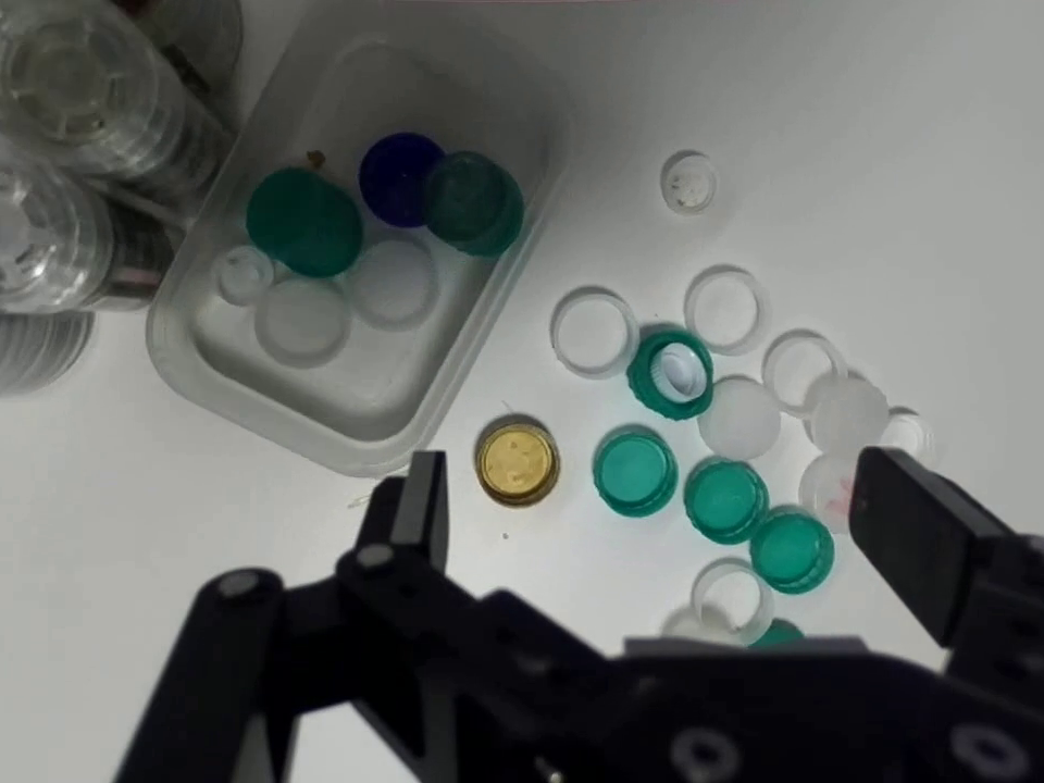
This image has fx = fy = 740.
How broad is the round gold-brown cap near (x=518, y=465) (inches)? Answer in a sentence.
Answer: To grasp the round gold-brown cap near (x=518, y=465), the gripper must open about 1.5 inches.
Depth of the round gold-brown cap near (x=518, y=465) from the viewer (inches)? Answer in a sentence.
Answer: From where the picture was taken, the round gold-brown cap near (x=518, y=465) is about 13.9 inches away.
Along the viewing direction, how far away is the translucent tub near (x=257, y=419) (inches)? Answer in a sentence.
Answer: Relative to the camera, the translucent tub near (x=257, y=419) sits at a depth of 13.1 inches.
